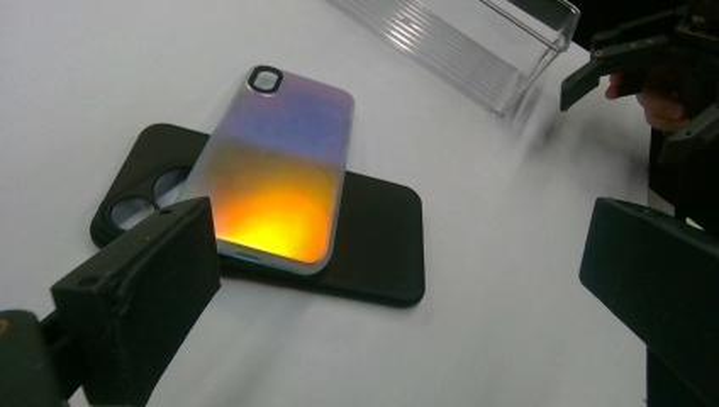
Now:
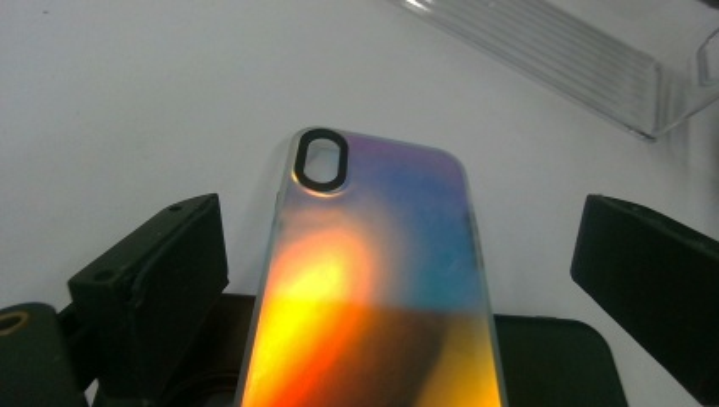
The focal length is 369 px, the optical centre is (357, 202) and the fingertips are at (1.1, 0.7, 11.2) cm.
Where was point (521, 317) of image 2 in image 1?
[369, 176]
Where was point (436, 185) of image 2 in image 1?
[333, 104]
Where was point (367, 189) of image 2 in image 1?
[290, 97]
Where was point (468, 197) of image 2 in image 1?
[352, 114]
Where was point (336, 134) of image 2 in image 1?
[277, 70]
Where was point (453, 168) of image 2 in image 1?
[347, 99]
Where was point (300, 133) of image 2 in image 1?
[255, 66]
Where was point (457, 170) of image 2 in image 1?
[349, 100]
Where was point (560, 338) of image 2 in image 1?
[392, 193]
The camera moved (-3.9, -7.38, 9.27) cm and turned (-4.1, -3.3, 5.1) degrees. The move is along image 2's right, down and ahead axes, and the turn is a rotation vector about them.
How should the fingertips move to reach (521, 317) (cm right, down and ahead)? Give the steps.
Same point in image 1: (369, 176)
Lens distortion: small
With the camera's turn undone = (369, 176) rotated by (4.1, 3.3, -5.1) degrees = (387, 147)
Parallax in y = 147 - 317 = -170 px
Pixels from centre = 147 - 202 = -55 px
Depth = (focal length × move down - pixels from centre × move ahead) / parallax = (369 × (-7.38) - (-55) × 9.27) / (-170) = (-2723.22 - (-509.85)) / (-170) = -2213.37 / (-170) = 13.0 cm
Right of the camera = (x - centre x) × depth / focal length = (521 - 357) × 13.0 / 369 = 5.8 cm
Down from the camera = (y - centre y) × depth / focal length = (317 - 202) × 13.0 / 369 = 4.1 cm
From the fingertips = (right, down, depth) - fingertips = (5.8, 4.1, 13.0) - (1.1, 0.7, 11.2) = (4.7, 3.4, 1.8) cm
Between the fingers? no
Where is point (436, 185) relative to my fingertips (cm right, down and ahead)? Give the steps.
Same point in image 1: (333, 104)
Lens distortion: small
With the camera's turn undone = (333, 104) rotated by (4.1, 3.3, -5.1) degrees = (344, 77)
Parallax in y = 77 - 185 = -108 px
Pixels from centre = 77 - 202 = -125 px
Depth = (focal length × move down - pixels from centre × move ahead) / parallax = (369 × (-7.38) - (-125) × 9.27) / (-108) = (-2723.22 - (-1158.75)) / (-108) = -1564.47 / (-108) = 14.5 cm
Right of the camera = (x - centre x) × depth / focal length = (436 - 357) × 14.5 / 369 = 3.1 cm
Down from the camera = (y - centre y) × depth / focal length = (185 - 202) × 14.5 / 369 = -0.7 cm
From the fingertips = (right, down, depth) - fingertips = (3.1, -0.7, 14.5) - (1.1, 0.7, 11.2) = (2.0, -1.4, 3.3) cm
Between the fingers? no
